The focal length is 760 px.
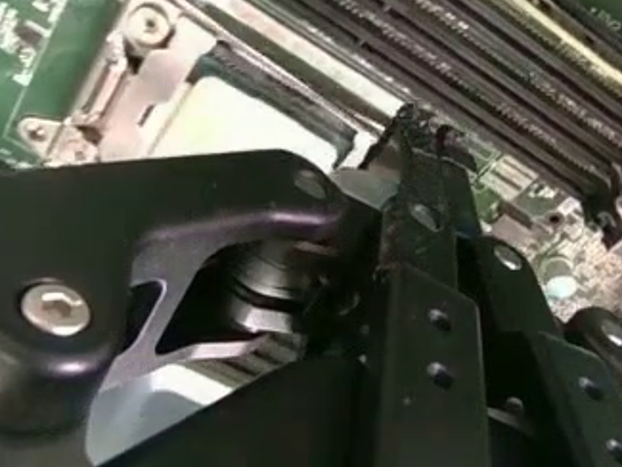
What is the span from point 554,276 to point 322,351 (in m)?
0.114

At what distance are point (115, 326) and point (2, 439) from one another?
1.4 centimetres

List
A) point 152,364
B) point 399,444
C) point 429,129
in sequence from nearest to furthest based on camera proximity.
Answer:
point 399,444, point 152,364, point 429,129

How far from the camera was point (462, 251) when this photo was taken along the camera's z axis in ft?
0.402

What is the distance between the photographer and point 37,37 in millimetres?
186

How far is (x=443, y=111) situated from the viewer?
183 mm

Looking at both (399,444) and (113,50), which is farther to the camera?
(113,50)

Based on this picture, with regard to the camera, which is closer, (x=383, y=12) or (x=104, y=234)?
(x=104, y=234)

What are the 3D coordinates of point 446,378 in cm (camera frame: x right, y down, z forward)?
(1.5, 1.6, 8.3)

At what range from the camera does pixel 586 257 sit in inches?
8.15

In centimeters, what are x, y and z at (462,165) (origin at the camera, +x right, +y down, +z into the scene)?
(3.0, -1.3, 14.7)

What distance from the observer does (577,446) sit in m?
0.079

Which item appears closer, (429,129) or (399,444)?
(399,444)

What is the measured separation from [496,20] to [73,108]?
4.17 inches

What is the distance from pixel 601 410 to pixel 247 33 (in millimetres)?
120

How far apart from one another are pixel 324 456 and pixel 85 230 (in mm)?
34

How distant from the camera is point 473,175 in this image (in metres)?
0.193

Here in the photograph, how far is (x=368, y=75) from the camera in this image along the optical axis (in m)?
0.179

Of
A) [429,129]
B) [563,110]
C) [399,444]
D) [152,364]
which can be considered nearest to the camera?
[399,444]

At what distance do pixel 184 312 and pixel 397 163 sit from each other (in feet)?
0.181

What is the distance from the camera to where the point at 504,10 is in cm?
16.4

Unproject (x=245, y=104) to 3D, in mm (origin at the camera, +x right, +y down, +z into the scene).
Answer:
(-15, -31, 180)

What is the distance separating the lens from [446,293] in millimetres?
97
